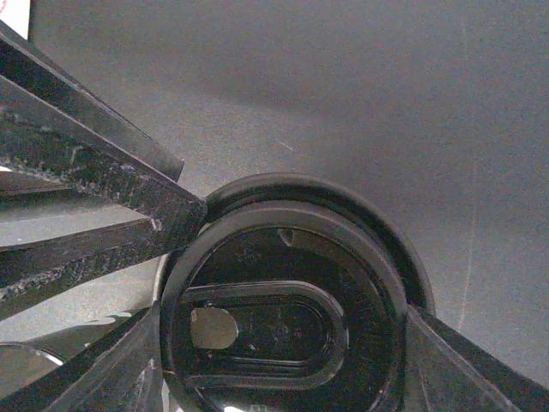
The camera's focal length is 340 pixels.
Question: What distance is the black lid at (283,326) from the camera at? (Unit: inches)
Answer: 3.7 inches

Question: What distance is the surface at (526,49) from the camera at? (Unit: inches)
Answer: 6.8 inches

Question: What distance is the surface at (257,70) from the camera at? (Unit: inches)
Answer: 7.9 inches

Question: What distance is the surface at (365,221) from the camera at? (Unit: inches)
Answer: 4.0 inches

